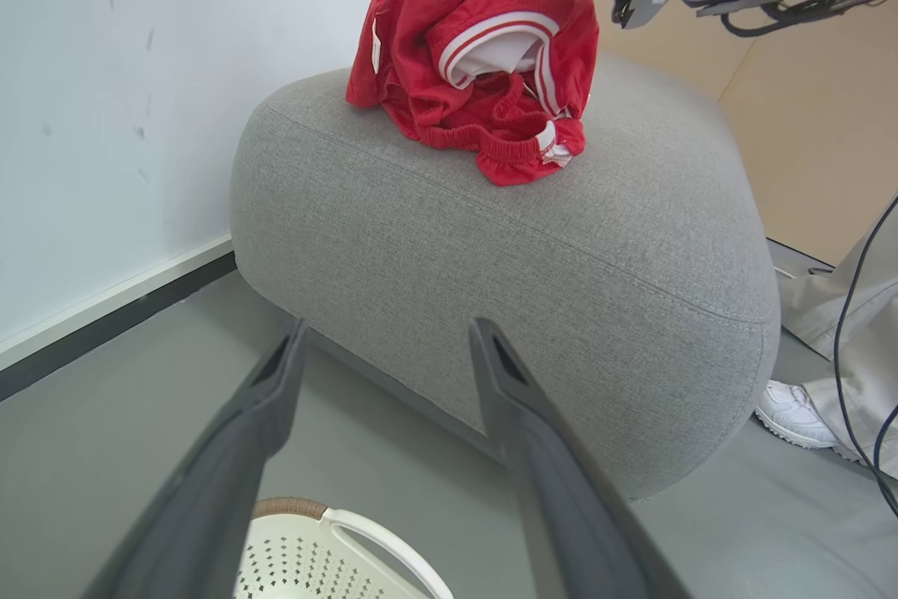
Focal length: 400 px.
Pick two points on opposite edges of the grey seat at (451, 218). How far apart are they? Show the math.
Real size ≈ 50.9 cm
Edges: (239, 144), (779, 333)
Apparent size = √((779 - 239)² + (333 - 144)²) = 572 px
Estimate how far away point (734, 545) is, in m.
0.483
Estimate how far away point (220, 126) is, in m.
0.517
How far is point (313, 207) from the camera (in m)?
0.383
